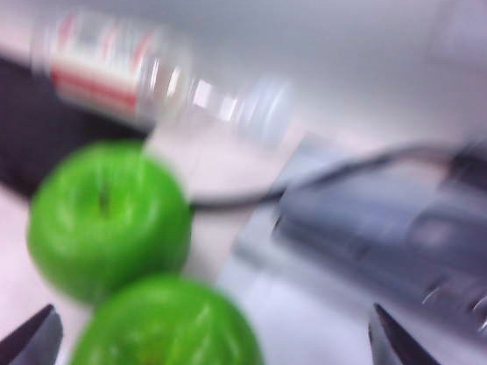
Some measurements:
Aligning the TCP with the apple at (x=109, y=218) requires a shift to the left.
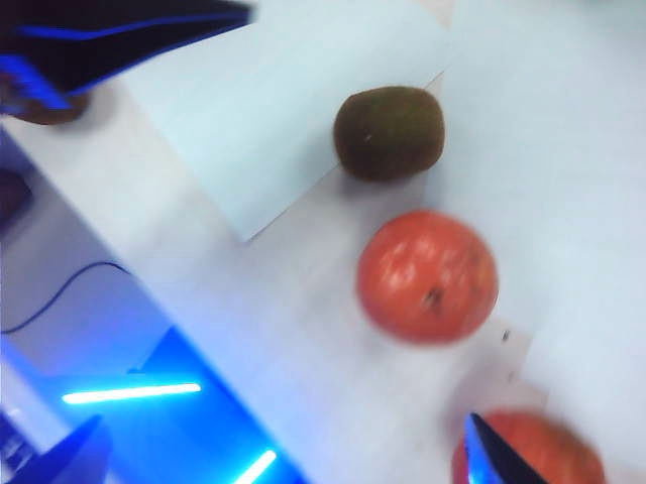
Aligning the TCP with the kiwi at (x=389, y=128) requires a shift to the right.
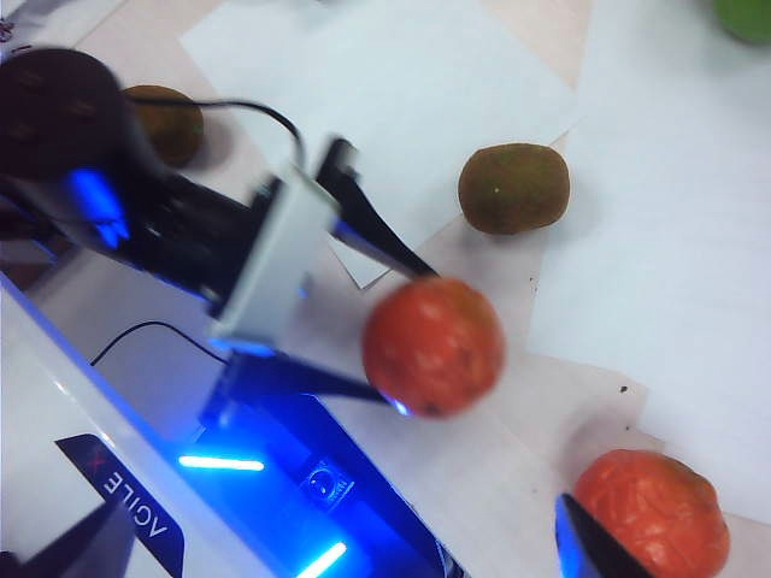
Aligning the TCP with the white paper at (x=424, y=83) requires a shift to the right.
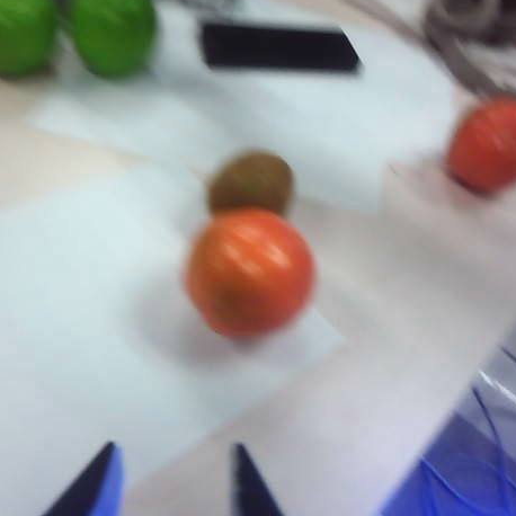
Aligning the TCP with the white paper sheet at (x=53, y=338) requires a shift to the left.
